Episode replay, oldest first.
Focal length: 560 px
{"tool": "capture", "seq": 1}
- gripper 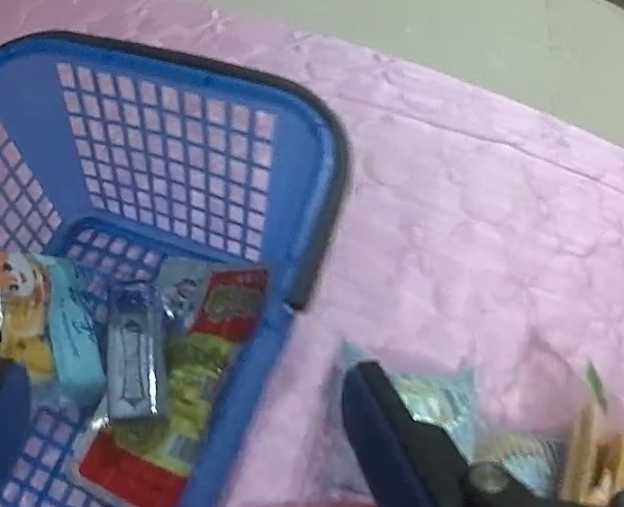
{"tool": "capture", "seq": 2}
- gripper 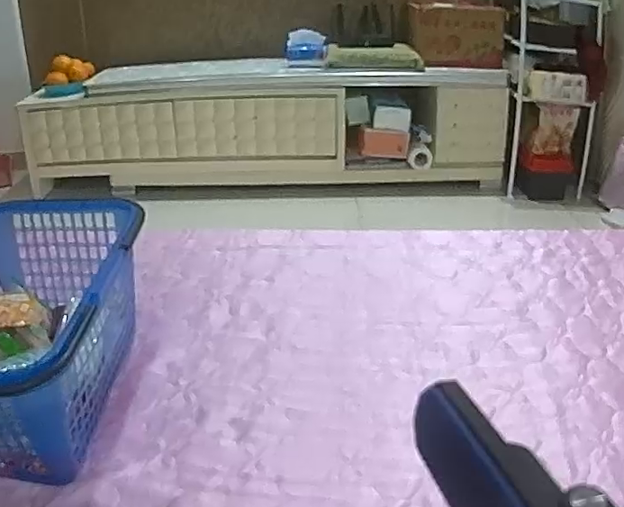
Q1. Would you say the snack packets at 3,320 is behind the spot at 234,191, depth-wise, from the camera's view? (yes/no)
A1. No.

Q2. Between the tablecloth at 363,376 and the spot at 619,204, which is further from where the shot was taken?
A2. Looks like the spot at 619,204.

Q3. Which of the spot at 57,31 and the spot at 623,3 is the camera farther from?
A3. That's the spot at 57,31.

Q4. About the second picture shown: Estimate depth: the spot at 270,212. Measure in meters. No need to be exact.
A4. 1.73 meters or so.

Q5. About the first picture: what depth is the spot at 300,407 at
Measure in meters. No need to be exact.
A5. Approximately 0.28 meters.

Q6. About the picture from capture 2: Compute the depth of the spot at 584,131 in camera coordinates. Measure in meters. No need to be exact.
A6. Estimated at 1.76 meters.

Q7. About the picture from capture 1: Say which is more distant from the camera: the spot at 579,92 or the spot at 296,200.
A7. That would be the spot at 579,92.

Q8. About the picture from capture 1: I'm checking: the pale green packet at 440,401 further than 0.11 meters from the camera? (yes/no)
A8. Yes.

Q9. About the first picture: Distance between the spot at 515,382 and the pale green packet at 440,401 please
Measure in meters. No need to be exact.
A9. I'd say 0.07 meters.

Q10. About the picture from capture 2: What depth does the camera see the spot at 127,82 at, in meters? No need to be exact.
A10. 1.68 meters from the camera.

